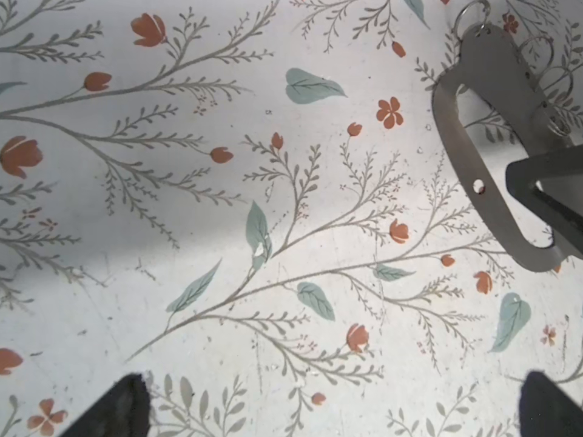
Align with the flat metal plate seen at (489,94): left or right?
Right.

By how much should the gripper move forward to bring its tips level with the flat metal plate seen at (489,94) (cm)? Roughly is fine.
Around 18 centimetres.

How much do I need to move up or down, in my own frame, to center the gripper on the flat metal plate seen at (489,94) (cm)? Roughly is fine.
Up by 1 centimetre.

